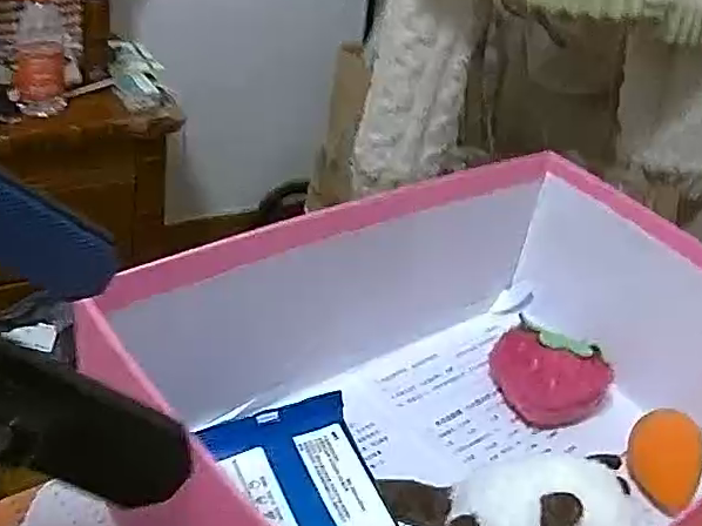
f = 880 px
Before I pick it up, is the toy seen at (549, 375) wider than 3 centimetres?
Yes
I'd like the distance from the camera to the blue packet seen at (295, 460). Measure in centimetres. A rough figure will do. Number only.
38
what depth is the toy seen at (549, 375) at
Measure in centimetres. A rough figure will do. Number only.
44
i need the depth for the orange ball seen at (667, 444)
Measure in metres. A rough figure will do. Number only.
0.41
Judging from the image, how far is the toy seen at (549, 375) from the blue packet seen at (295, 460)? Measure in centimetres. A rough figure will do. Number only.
14
